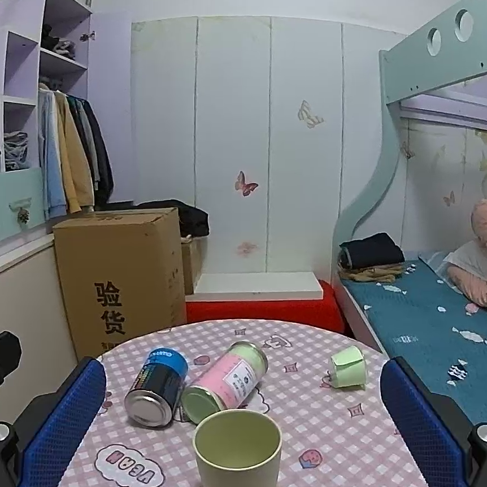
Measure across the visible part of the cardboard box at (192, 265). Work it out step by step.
Real size ≈ 27.7 cm
Opposite edges: (192, 238), (192, 293)
Apparent size = 293 - 238 = 55 px
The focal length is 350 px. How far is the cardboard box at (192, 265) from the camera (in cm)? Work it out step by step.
Depth = focal length · real size / apparent size = 350 · 27.7 / 55 = 176.3 cm
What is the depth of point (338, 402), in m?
0.468
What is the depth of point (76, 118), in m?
1.448
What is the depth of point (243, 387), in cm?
44.6
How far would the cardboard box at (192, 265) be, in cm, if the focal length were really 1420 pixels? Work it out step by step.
Depth = focal length · real size / apparent size = 1420 · 27.7 / 55 = 715.2 cm
